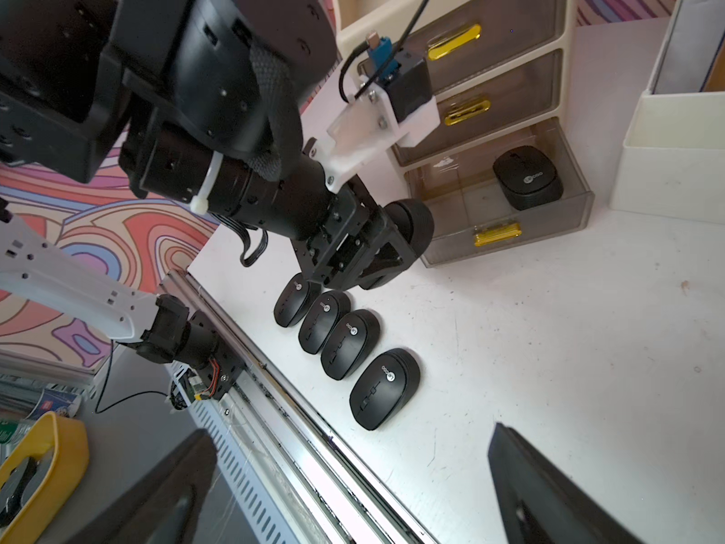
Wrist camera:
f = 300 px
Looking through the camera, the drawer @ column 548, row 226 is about 36.2 centimeters away.
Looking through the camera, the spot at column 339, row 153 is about 21.1 centimeters away.
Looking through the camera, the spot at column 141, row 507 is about 6.4 centimeters away.
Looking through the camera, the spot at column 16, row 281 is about 31.8 centimeters away.
